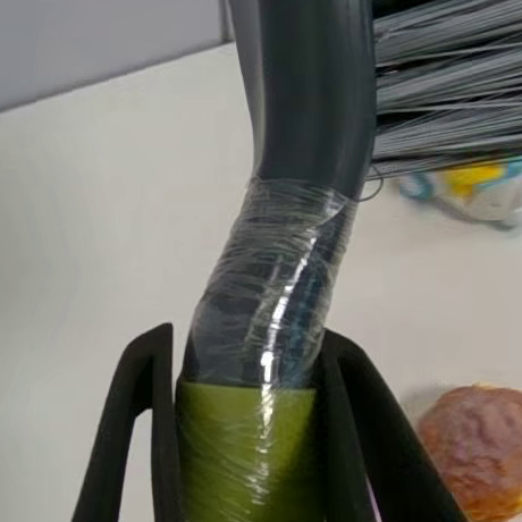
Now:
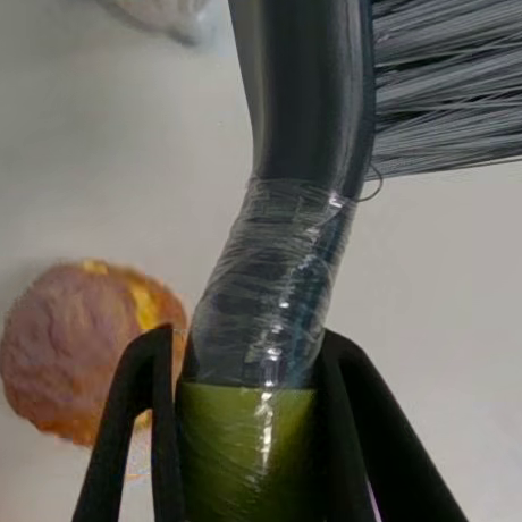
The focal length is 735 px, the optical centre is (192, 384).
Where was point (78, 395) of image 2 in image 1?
[505, 476]
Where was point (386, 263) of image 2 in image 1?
out of view
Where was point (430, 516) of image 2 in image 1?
on the gripper
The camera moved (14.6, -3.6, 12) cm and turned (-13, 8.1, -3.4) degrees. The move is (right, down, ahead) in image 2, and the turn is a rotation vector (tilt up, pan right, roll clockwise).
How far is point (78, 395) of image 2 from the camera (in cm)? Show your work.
Same point in image 1: (505, 476)
Lens distortion: small
Corrected for the turn = (505, 476) rotated by (13, -8.1, 3.4) degrees = (386, 322)
Disparity in x = 386 − 78 = 308 px
Pixels from centre = 386 − 192 = 194 px
Depth = (focal length × move right − pixels from centre × move ahead) ÷ disparity = (735 × 14.6 − 194 × 12) ÷ 308 = (10731 − 2328) ÷ 308 = 8403 ÷ 308 = 27.3 cm
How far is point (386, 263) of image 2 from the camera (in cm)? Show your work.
Same point in image 1: out of view, so can't triangulate
Estimated depth ≈ 33.4 cm
